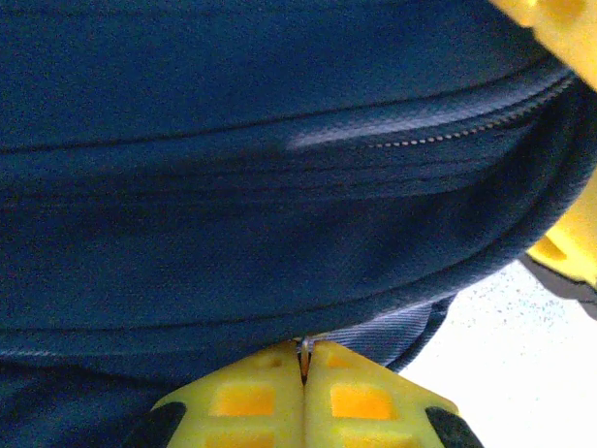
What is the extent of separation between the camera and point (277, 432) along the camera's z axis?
0.057 m

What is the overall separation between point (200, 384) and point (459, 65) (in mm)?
76

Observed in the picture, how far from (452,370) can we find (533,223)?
8.09 inches

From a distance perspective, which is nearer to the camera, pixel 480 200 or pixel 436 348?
pixel 480 200

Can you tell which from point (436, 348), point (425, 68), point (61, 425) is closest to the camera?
point (425, 68)

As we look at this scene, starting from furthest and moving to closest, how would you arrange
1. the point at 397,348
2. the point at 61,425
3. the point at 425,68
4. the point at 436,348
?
the point at 436,348 → the point at 397,348 → the point at 61,425 → the point at 425,68

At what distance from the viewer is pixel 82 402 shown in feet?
0.313

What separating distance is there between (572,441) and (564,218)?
0.315 meters

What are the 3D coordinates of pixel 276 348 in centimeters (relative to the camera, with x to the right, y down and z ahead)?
(-0.5, 2.8, 8.4)

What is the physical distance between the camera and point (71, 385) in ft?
0.315

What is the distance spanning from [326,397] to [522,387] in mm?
276

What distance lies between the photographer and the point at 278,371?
0.075 metres

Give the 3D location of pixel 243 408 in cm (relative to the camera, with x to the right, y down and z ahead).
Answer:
(-1.1, 3.6, 7.3)

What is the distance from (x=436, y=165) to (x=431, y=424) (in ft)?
0.159

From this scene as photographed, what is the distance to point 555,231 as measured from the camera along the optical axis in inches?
3.25

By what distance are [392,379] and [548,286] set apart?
64mm

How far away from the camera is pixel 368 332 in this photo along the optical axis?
111 millimetres

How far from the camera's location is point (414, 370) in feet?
0.783

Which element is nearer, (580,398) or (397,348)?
(397,348)

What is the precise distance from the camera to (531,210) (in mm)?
78

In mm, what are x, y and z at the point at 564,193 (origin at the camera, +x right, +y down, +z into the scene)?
(56, -6, 79)

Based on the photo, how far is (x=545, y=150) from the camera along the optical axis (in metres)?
0.081

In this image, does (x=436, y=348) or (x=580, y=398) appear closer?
(x=436, y=348)
